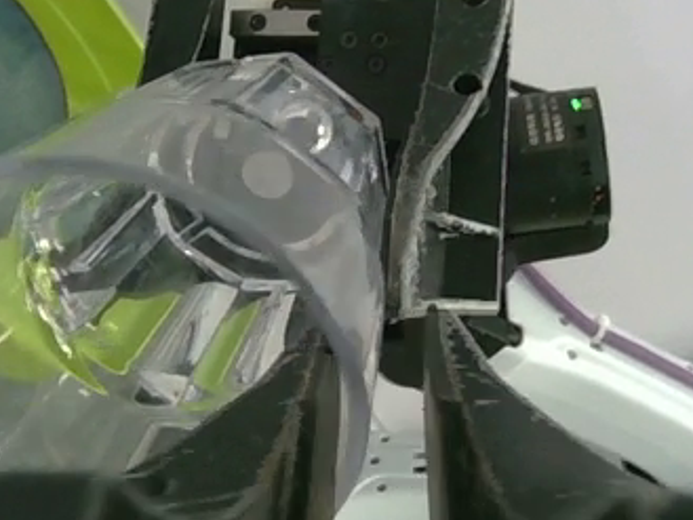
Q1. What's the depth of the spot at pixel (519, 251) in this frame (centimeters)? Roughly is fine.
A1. 35

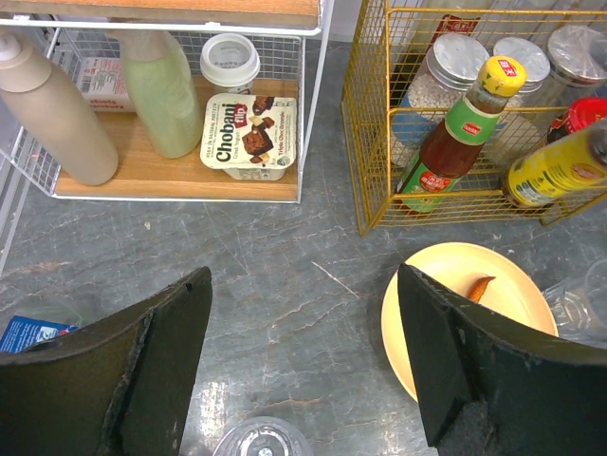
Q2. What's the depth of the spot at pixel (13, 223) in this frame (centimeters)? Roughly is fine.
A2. 43

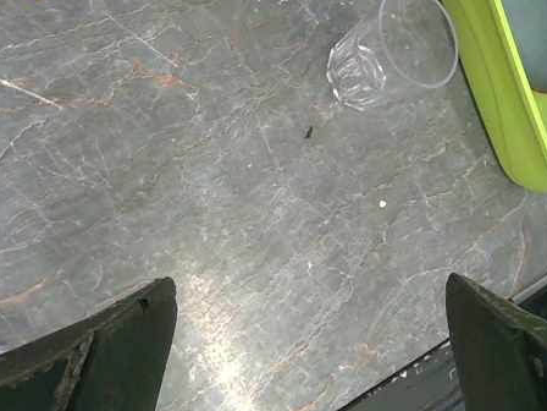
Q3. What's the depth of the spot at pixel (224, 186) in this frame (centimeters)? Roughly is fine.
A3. 38

